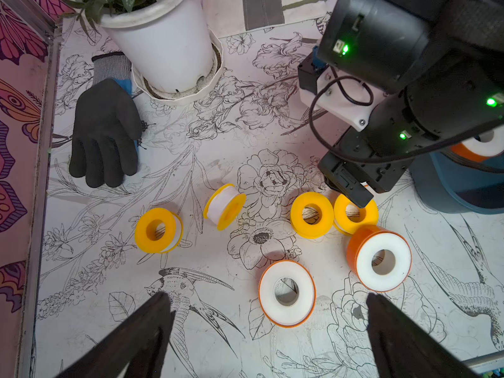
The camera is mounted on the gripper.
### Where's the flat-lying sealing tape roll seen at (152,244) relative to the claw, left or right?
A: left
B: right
A

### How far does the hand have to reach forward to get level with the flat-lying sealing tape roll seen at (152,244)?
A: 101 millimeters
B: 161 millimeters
B

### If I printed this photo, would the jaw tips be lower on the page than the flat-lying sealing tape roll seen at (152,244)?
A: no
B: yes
B

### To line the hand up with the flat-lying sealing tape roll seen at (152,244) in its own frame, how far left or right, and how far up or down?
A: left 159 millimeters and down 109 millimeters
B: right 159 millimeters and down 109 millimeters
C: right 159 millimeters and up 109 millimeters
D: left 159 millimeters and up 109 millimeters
A

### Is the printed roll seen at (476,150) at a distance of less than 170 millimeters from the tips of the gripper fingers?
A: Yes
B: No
B

